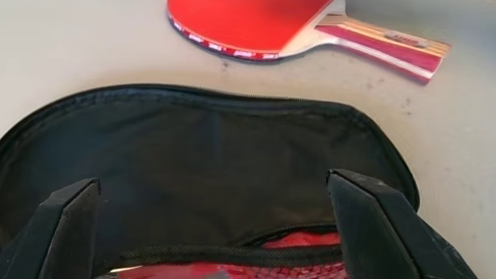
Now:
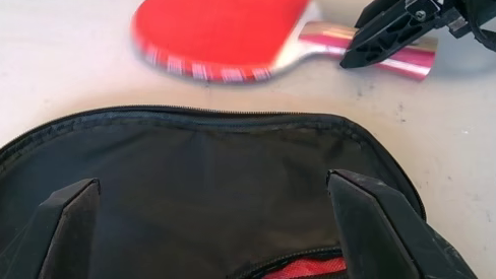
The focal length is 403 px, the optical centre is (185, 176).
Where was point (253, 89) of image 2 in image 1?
[268, 72]
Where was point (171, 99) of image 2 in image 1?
[188, 81]
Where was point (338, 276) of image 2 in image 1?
[333, 247]
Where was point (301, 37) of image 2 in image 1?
[317, 27]
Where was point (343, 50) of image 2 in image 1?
[354, 44]
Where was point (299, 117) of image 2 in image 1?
[309, 103]
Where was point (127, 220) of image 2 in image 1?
[141, 188]
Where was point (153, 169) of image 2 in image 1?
[168, 144]
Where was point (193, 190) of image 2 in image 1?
[204, 164]
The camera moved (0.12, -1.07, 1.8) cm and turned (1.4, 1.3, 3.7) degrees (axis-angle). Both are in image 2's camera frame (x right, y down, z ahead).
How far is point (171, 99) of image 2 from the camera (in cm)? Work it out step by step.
Same point in image 1: (188, 81)
Lens distortion: small
With the camera's turn undone = (188, 81) rotated by (-1.4, -1.3, -3.7) degrees = (173, 92)
Shift in y = 92 - 99 = -7 px, too small to triangulate
Depth ≈ 32.0 cm
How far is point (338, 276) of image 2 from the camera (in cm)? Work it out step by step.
Same point in image 1: (333, 247)
Lens distortion: small
With the camera's turn undone = (333, 247) rotated by (-1.4, -1.3, -3.7) degrees = (328, 247)
Shift in y = 247 - 276 = -29 px
Pixels from centre = 247 - 176 = 71 px
Depth = (focal length × move down - pixels from centre × move ahead) / shift = (403 × (-1.07) - 71 × 1.8) / (-29) = (-431.21 - 127.8) / (-29) = -559.01 / (-29) = 19.3 cm
